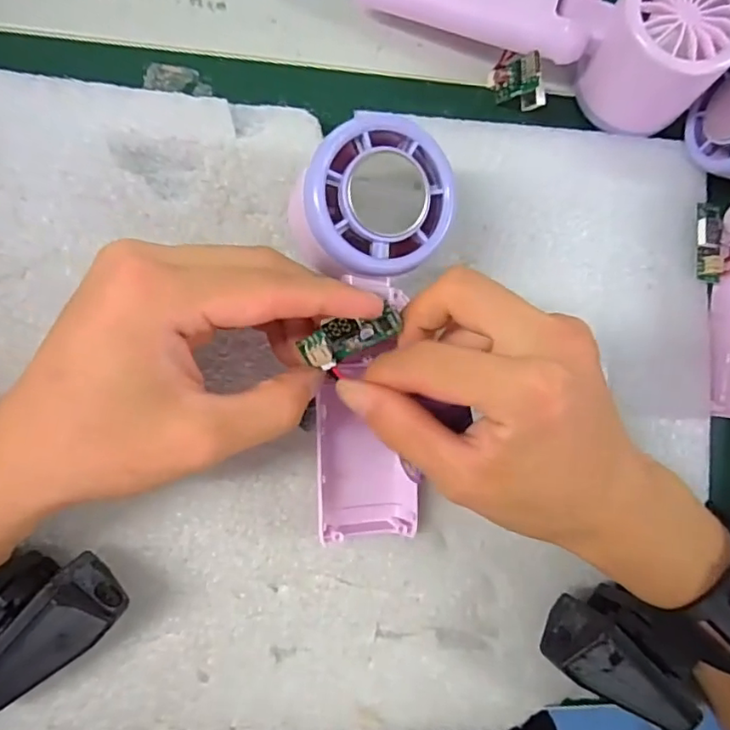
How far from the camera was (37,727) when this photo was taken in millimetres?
231

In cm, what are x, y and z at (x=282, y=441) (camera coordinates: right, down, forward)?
(-3.7, 3.4, 25.2)

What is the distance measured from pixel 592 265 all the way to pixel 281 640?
224 mm

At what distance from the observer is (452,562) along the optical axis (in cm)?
25.6

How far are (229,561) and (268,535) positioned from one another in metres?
0.020

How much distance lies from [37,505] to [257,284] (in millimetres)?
97

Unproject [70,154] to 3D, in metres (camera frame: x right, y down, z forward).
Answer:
(-0.125, -0.089, 0.245)

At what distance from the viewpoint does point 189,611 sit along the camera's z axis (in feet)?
0.788

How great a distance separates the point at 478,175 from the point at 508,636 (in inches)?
8.46

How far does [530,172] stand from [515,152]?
0.012m

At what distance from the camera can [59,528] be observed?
0.237m

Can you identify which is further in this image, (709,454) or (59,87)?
(709,454)

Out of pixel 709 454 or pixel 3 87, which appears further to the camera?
pixel 709 454

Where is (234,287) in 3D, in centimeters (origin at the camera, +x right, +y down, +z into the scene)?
(-4.0, -2.4, 17.6)

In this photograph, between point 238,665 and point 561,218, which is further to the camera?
point 561,218

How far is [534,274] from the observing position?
10.57 inches

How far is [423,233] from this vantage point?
212mm

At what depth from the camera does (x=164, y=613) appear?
0.786ft

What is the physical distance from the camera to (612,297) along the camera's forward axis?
27.4cm

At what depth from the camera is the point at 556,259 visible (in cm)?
27.1
